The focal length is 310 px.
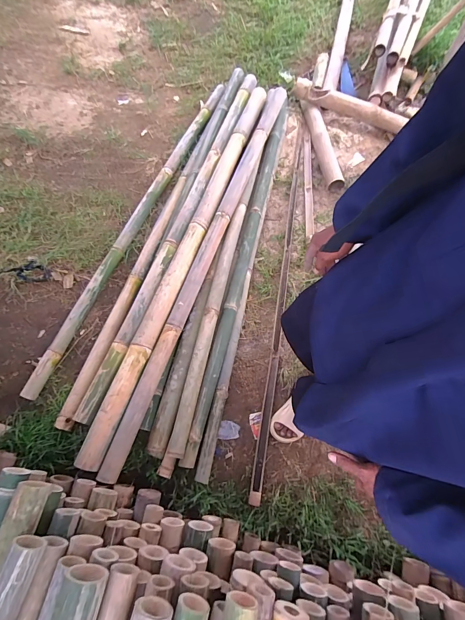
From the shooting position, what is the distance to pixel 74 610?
502mm

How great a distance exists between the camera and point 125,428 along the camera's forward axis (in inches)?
37.81

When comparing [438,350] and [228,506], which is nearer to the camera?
[438,350]

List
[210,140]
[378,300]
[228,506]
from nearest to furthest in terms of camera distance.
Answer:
[378,300] < [228,506] < [210,140]

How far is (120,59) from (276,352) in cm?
201.3

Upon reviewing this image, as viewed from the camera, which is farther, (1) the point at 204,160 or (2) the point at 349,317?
(1) the point at 204,160

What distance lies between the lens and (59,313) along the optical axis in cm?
119.4

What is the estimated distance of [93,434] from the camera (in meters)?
0.917

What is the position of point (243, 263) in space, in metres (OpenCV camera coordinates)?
(0.046, -0.192, 1.275)

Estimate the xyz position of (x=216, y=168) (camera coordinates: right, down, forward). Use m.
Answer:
(-0.070, -0.630, 1.375)

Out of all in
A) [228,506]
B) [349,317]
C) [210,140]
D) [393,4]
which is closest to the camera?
[349,317]

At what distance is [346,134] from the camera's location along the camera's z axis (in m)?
1.733

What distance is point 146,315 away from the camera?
1.099 meters

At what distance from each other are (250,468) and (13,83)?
7.341 ft

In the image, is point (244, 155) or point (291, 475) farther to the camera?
point (244, 155)

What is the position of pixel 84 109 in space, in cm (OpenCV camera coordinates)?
(-80.2, -108.4, 166.9)

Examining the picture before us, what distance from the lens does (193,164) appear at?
147.8 centimetres

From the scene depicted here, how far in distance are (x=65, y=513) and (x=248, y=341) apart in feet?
2.593

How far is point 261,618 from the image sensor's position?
555 mm

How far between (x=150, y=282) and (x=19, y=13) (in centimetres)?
213.2

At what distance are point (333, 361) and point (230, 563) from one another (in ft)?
2.084

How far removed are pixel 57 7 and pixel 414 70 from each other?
2.235m

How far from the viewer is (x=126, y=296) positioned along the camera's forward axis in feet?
3.845
